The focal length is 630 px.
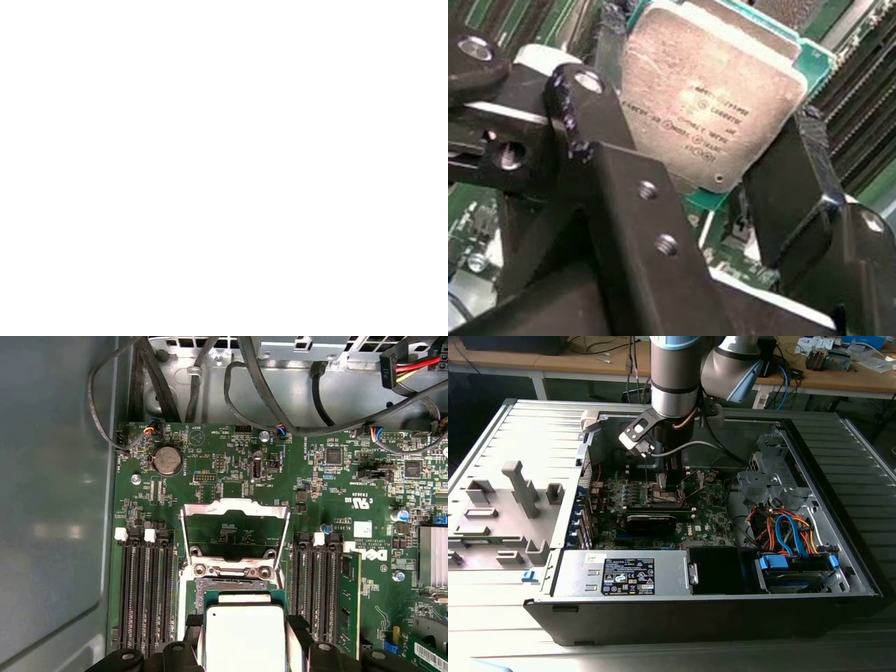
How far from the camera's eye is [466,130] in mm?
102

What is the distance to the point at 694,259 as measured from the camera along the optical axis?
0.262 feet

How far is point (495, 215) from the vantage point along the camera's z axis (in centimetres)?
23.3

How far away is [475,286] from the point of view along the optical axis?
274 millimetres

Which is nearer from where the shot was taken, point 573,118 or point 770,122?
point 573,118

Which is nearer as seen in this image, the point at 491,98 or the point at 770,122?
the point at 491,98

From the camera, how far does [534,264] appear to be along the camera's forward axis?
9.8 cm

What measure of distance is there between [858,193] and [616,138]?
0.149m

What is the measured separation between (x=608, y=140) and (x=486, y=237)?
15.8 centimetres

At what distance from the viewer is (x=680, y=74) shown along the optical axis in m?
0.136

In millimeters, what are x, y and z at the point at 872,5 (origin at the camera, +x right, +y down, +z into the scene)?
(61, -49, 189)

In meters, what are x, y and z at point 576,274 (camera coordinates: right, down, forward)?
(-0.012, 0.013, 0.078)

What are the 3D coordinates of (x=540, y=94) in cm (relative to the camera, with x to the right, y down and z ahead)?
(-2.4, -1.4, 11.4)

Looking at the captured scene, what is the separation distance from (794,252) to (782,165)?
0.023 m

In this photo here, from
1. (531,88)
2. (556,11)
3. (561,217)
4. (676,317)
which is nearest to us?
(676,317)

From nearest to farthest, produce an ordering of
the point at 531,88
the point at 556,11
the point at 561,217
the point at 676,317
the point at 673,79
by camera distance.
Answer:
the point at 676,317, the point at 561,217, the point at 531,88, the point at 673,79, the point at 556,11

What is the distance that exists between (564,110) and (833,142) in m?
0.134

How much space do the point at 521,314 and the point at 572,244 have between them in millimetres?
26

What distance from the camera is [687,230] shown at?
84mm

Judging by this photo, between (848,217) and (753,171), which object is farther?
(753,171)

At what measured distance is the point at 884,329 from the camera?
0.295ft

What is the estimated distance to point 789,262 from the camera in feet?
0.420

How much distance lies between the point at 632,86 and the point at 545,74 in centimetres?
2.2
